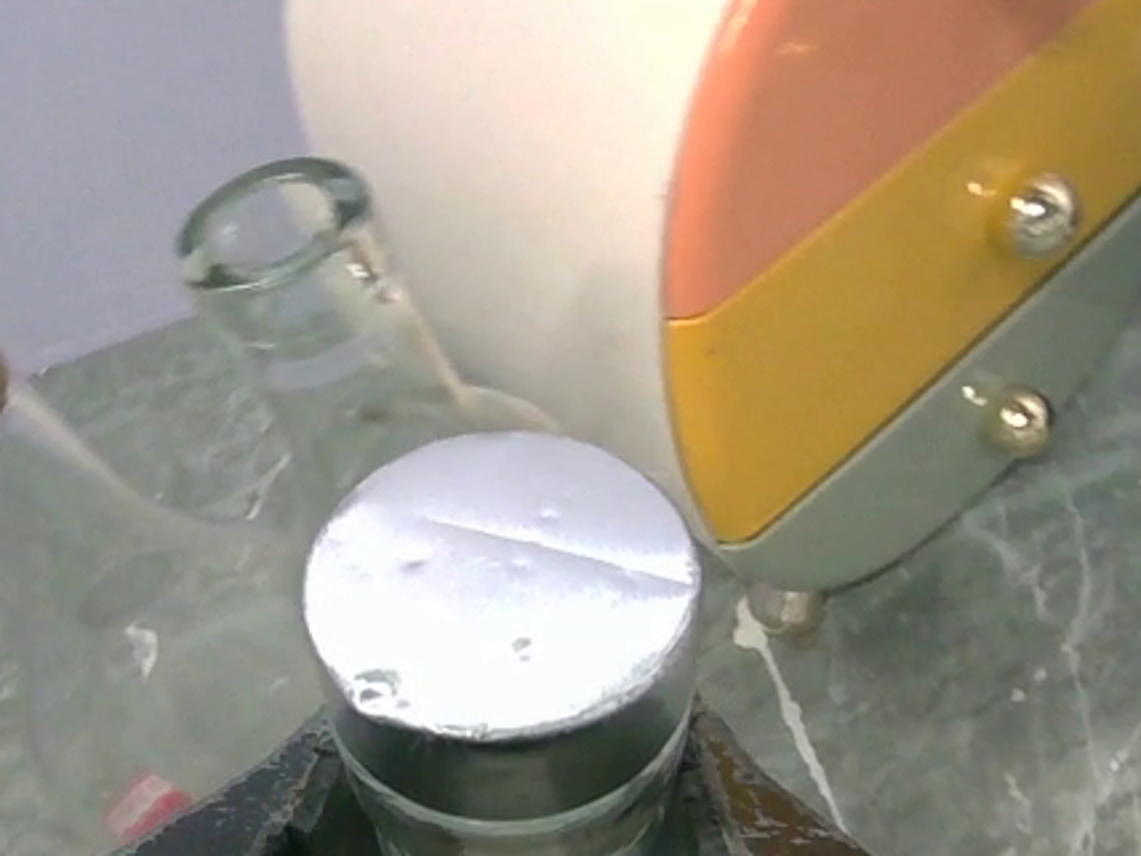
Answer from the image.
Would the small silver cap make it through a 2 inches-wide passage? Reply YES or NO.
YES
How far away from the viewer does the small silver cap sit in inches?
About 4 inches
